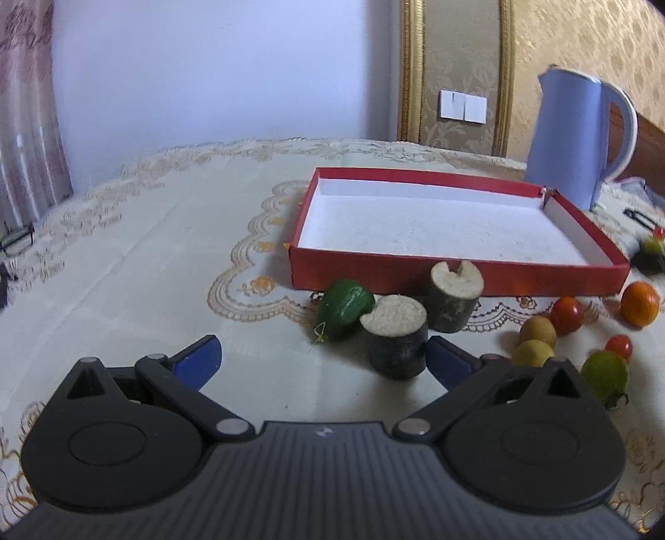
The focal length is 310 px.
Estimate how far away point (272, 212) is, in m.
0.324
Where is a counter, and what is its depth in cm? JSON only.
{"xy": [166, 258], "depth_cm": 25.0}
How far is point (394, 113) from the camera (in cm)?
85.0
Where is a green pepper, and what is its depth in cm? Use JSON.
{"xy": [344, 307], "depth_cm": 16.7}
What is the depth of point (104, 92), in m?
0.728
